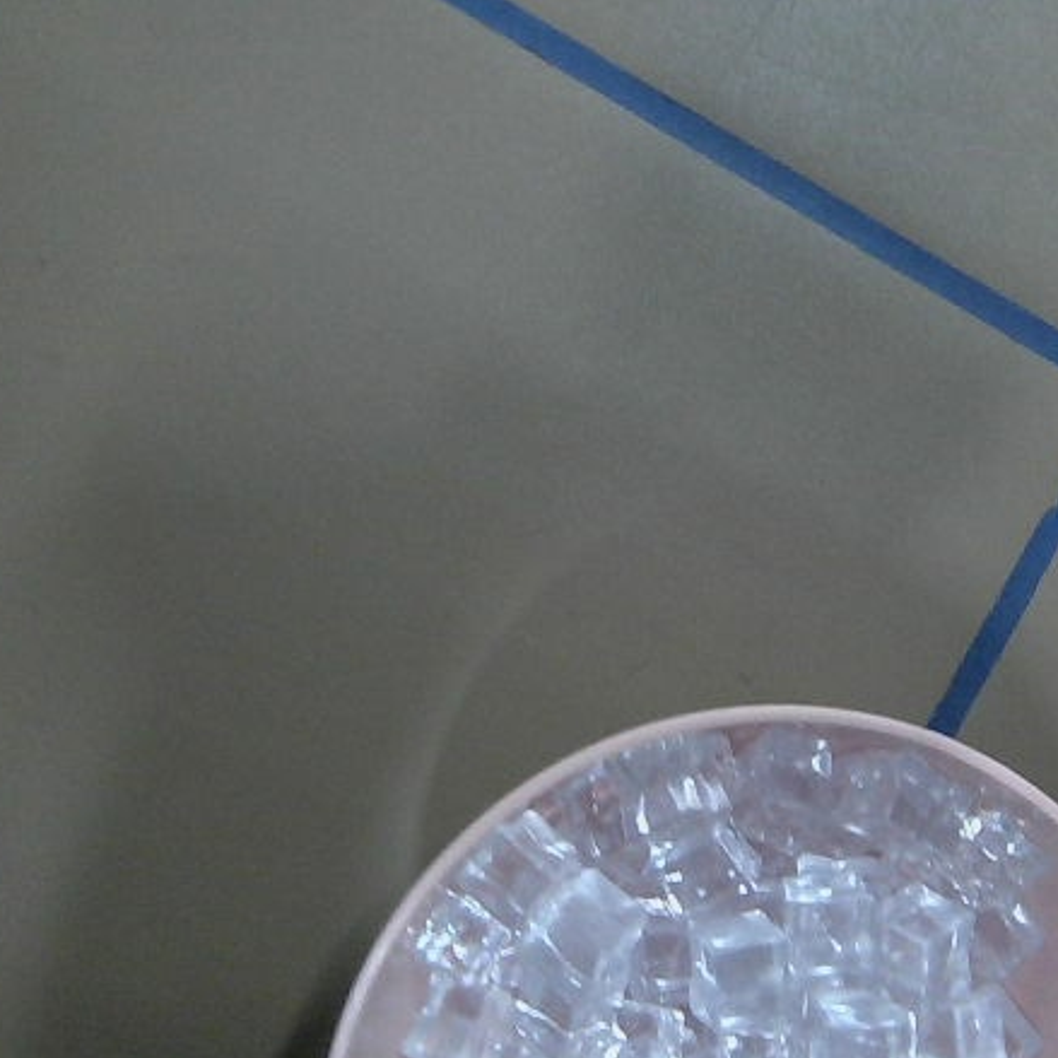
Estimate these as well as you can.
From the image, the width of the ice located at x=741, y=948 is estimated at 2 cm.
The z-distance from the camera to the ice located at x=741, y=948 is 28 cm.
